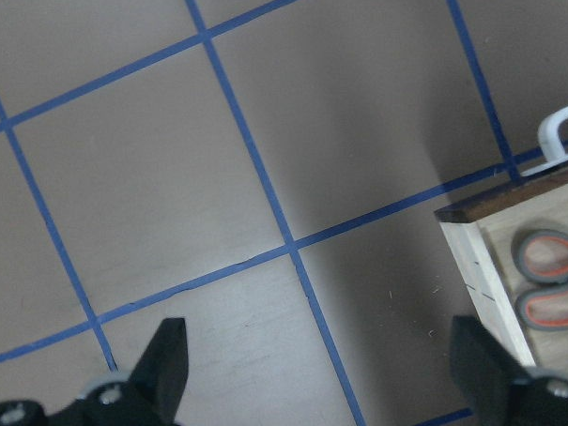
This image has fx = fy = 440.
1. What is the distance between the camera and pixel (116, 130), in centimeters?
roughly 46.8 cm
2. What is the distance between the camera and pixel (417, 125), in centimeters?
roughly 44.1 cm
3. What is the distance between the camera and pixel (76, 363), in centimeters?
roughly 49.9 cm
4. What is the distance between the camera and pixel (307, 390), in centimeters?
roughly 47.7 cm
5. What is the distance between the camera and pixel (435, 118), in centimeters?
roughly 43.9 cm
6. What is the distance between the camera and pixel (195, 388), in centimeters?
roughly 48.9 cm
